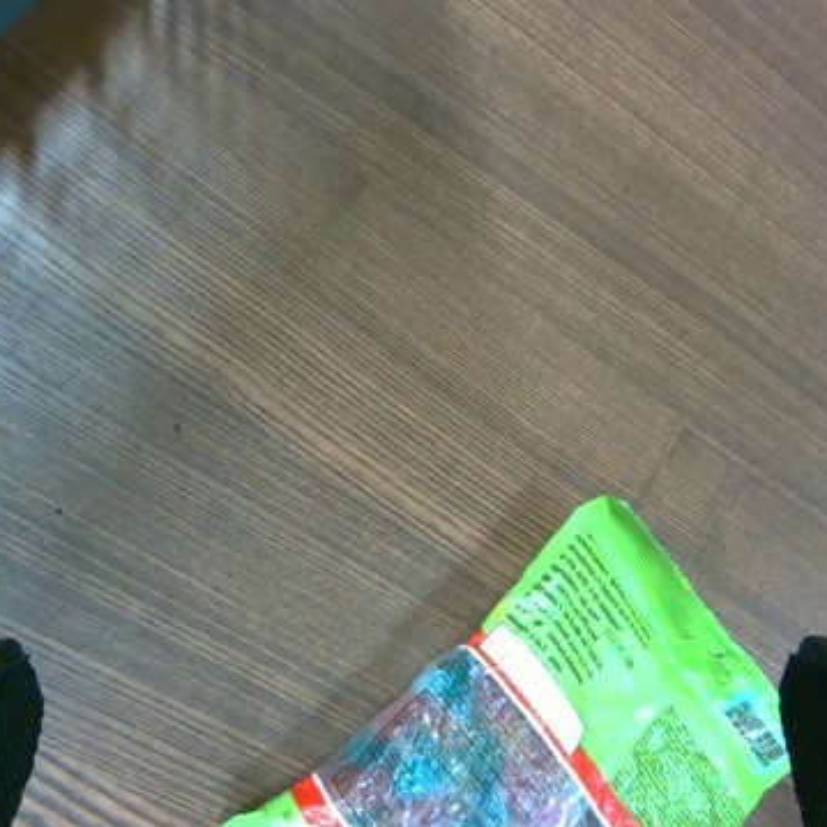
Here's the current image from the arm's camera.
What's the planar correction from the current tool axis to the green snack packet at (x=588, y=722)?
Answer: 0.061 metres right / 0.136 metres down
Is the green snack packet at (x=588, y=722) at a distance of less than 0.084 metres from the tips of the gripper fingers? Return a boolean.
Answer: False
